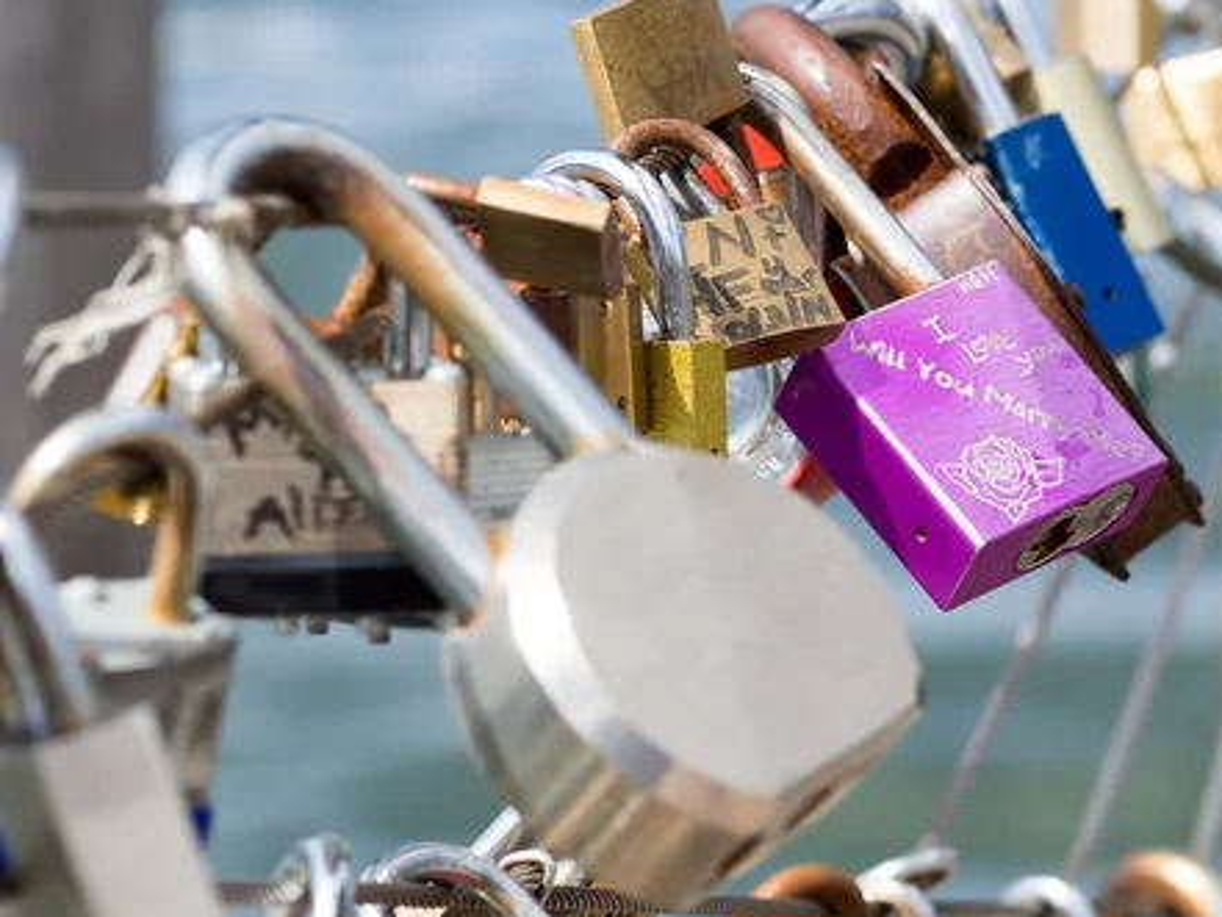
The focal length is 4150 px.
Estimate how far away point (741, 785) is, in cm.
45.4
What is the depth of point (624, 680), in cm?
45.2
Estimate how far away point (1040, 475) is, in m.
0.569
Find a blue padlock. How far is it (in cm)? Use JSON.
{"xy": [1037, 173], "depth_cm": 65.8}
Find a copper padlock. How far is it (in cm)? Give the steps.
Pixel: (951, 223)
Edge pixels: (774, 6), (1190, 522)
Apparent size = √((1190 − 774)² + (522 − 6)²) = 663 px
Physical size ≈ 10.0 cm
Depth = focal length × physical size / apparent size = 4150 × 10.0 / 663 = 62.6 cm
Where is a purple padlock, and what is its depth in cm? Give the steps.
Pixel: (971, 436)
Edge pixels: (807, 353), (1131, 519)
Apparent size = √((1131 − 807)² + (519 − 353)²) = 364 px
Physical size ≈ 5.1 cm
Depth = focal length × physical size / apparent size = 4150 × 5.1 / 364 = 58.1 cm
